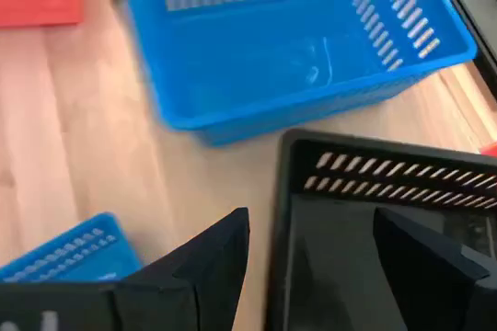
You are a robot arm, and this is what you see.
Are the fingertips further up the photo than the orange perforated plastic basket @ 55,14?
No.

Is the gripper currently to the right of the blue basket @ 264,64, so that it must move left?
yes

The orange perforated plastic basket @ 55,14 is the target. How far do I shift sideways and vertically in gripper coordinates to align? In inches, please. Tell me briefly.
Shift 10.1 inches left and 3.9 inches up.

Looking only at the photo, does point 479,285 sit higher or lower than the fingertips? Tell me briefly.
Point 479,285 is lower in the photo.

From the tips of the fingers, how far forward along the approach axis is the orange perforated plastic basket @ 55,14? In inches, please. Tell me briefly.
Approx. 10.0 inches.

